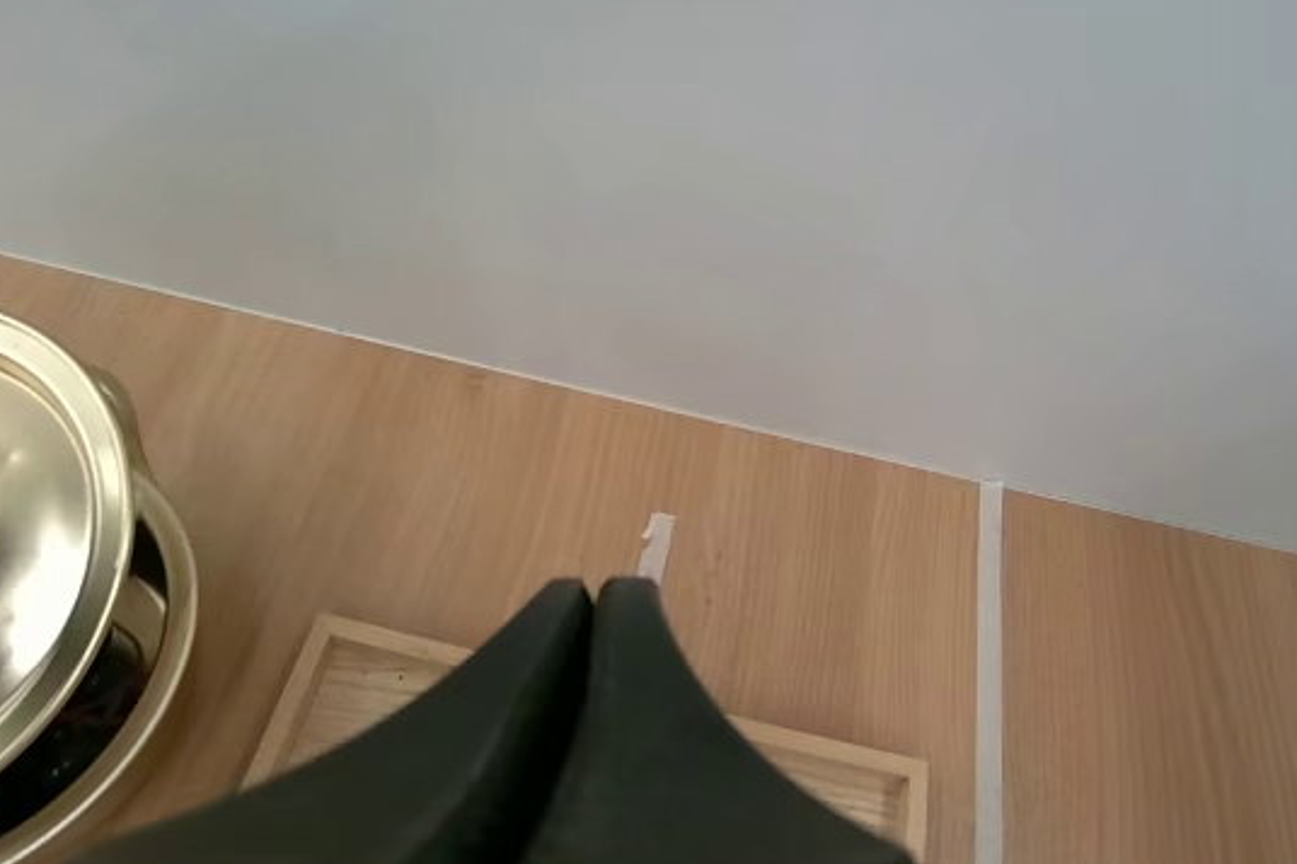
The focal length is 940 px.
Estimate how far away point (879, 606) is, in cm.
44.8
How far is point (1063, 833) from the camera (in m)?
0.40
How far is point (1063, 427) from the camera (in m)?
0.44
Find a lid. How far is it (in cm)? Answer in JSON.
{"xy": [30, 507], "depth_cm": 30.8}
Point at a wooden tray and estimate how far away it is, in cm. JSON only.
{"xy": [356, 671], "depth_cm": 39.1}
